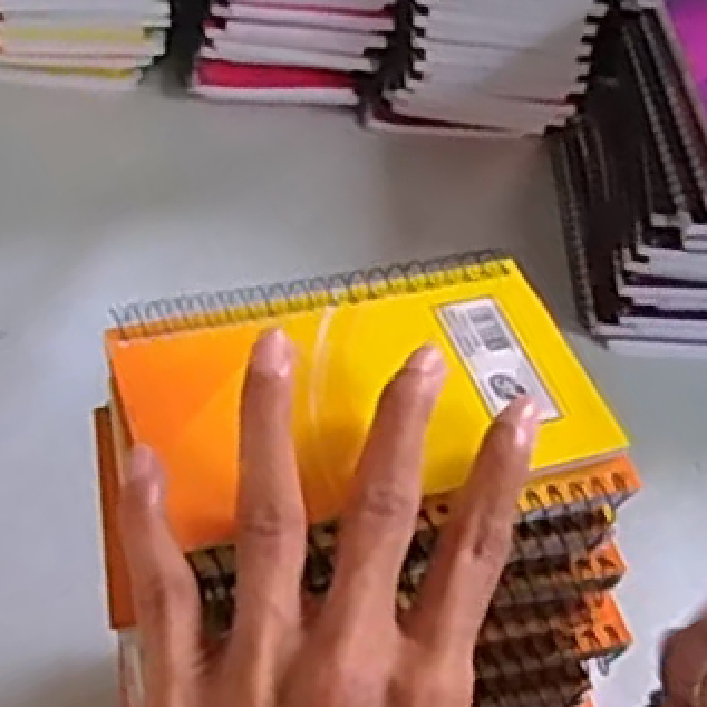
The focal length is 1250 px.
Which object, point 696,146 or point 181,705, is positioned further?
point 696,146

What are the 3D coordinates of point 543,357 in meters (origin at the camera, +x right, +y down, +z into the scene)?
(0.056, 0.001, 0.368)

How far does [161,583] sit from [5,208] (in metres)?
0.341

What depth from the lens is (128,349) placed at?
35.7 centimetres

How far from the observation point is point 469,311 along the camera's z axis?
1.244 ft

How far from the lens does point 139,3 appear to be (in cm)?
62.5

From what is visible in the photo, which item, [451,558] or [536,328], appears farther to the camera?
[536,328]

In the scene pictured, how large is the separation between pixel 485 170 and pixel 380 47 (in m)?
0.082

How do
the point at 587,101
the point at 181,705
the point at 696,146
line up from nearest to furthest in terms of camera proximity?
the point at 181,705, the point at 696,146, the point at 587,101

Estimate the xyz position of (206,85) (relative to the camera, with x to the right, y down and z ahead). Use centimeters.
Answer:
(-7.7, -14.0, 65.3)

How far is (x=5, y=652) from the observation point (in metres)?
0.444

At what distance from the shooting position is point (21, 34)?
634 mm

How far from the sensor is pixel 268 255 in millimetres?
588

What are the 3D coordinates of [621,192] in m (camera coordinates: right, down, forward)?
(0.126, -0.076, 0.594)

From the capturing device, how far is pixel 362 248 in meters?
0.599

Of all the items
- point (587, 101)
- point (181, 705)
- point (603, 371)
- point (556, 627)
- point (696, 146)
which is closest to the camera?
point (181, 705)

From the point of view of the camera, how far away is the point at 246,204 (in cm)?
61.1

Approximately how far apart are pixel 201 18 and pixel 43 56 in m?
0.086

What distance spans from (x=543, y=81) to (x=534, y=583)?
0.342 meters

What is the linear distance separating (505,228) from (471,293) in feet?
0.770

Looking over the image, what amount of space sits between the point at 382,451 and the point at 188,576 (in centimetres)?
5.8

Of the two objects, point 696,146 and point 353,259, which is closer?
point 696,146

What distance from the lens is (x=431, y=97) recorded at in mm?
629
